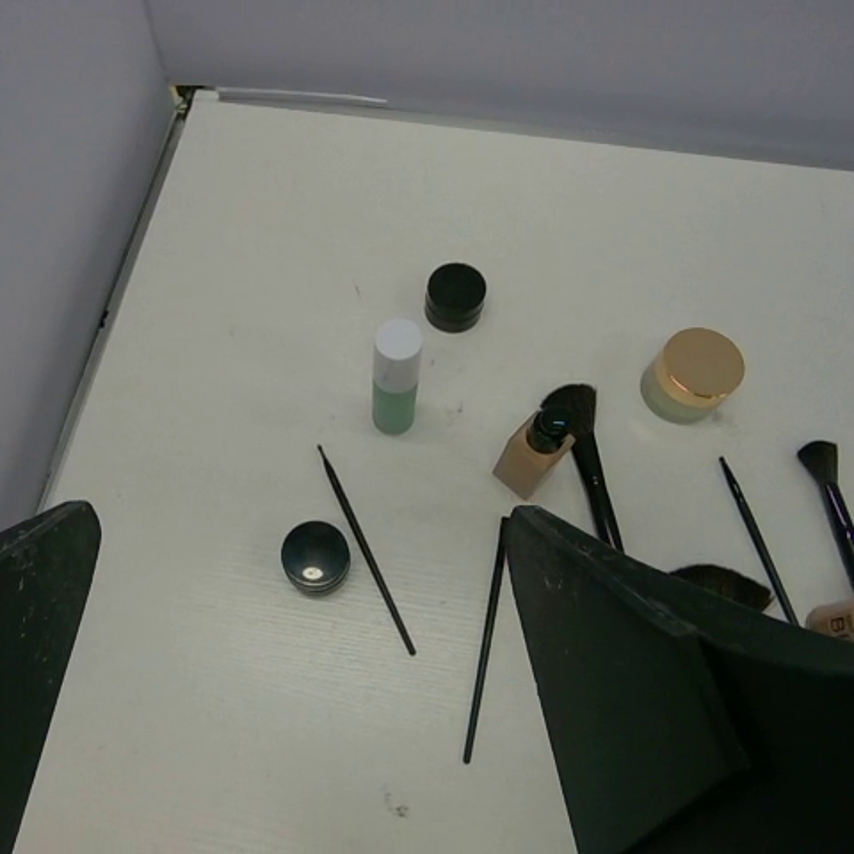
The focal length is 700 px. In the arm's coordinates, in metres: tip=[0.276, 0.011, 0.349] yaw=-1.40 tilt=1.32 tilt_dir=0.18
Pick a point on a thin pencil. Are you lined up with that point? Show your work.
Thin pencil: pixel (340, 493)
Going straight down, the gripper lands at: (339, 680)
Error right in the image ~ 0.002 m
Error up in the image ~ 0.128 m
Image right, in the arm's axes = (cos(yaw), sin(yaw)) = (cos(-1.40), sin(-1.40)) = (0.170, -0.985)
Image up, in the arm's axes = (-sin(yaw), cos(yaw)) = (0.985, 0.170)
Move = error right * image right + error up * image up = 0.002 * (0.170, -0.985) + 0.128 * (0.985, 0.170) = (0.126, 0.020) m
Target = tip + move = (0.276, 0.011) + (0.126, 0.020) = (0.402, 0.031) m
Length of the move = sqrt(0.126**2 + 0.020**2) = 0.128 m
Lined up (within 0.02 m)? 0.128 >= 0.02, so no
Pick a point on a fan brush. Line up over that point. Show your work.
Fan brush: pixel (573, 395)
Going straight down, the gripper lands at: (339, 680)
Error right in the image ~ 0.173 m
Error up in the image ~ 0.194 m
Image right, in the arm's axes = (cos(yaw), sin(yaw)) = (cos(-1.40), sin(-1.40)) = (0.170, -0.985)
Image up, in the arm's axes = (-sin(yaw), cos(yaw)) = (0.985, 0.170)
Move = error right * image right + error up * image up = 0.173 * (0.170, -0.985) + 0.194 * (0.985, 0.170) = (0.221, -0.137) m
Target = tip + move = (0.276, 0.011) + (0.221, -0.137) = (0.497, -0.126) m
Length of the move = sqrt(0.221**2 + (-0.137)**2) = 0.260 m
Already lined up (within 0.02 m)? 0.260 >= 0.02, so no
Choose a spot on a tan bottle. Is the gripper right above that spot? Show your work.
Tan bottle: pixel (538, 445)
Going straight down, the gripper lands at: (339, 680)
Error right in the image ~ 0.125 m
Error up in the image ~ 0.129 m
Image right, in the arm's axes = (cos(yaw), sin(yaw)) = (cos(-1.40), sin(-1.40)) = (0.170, -0.985)
Image up, in the arm's axes = (-sin(yaw), cos(yaw)) = (0.985, 0.170)
Move = error right * image right + error up * image up = 0.125 * (0.170, -0.985) + 0.129 * (0.985, 0.170) = (0.148, -0.101) m
Target = tip + move = (0.276, 0.011) + (0.148, -0.101) = (0.424, -0.090) m
Length of the move = sqrt(0.148**2 + (-0.101)**2) = 0.179 m
Lined up (within 0.02 m)? 0.179 >= 0.02, so no
